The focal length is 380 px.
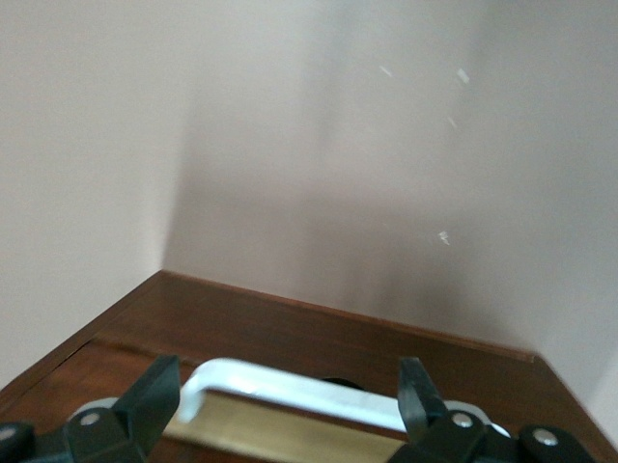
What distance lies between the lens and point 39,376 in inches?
7.99

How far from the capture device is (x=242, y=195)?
32.1cm

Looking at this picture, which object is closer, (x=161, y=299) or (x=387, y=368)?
(x=387, y=368)

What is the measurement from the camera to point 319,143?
0.300 m

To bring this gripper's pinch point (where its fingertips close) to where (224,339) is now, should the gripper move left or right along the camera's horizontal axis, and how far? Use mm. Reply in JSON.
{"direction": "left", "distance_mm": 52}

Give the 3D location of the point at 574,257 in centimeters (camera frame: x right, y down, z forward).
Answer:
(21.3, 1.7, 30.2)

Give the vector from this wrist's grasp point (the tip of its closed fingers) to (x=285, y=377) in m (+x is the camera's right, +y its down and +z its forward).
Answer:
(-0.003, 0.008, 0.020)

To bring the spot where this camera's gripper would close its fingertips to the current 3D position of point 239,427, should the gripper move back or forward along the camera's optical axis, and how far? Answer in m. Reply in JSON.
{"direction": "forward", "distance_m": 0.024}

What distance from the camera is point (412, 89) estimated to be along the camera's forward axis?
0.919 feet

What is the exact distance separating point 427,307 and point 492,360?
6.7 cm

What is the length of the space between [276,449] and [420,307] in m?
0.192

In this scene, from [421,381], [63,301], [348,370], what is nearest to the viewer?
[421,381]

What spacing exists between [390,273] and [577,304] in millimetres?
159

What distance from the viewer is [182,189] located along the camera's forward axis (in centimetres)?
32.6

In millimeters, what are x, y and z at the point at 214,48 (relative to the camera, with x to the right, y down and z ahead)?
(-76, -146, 289)

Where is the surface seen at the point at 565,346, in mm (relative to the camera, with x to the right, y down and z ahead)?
(223, 98, 326)

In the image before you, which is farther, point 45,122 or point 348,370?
point 45,122

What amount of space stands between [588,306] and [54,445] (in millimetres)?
370

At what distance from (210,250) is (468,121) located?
24.0 cm

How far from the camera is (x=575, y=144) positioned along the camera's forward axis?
0.912 ft

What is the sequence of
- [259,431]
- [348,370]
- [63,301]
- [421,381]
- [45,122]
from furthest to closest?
[63,301]
[45,122]
[348,370]
[259,431]
[421,381]

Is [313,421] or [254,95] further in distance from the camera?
[254,95]

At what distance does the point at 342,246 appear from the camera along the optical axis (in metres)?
0.323

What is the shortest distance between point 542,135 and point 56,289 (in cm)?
45.8

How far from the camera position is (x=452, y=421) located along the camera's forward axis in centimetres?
10.5

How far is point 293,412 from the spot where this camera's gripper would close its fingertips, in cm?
5.5

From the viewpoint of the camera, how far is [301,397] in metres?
0.178
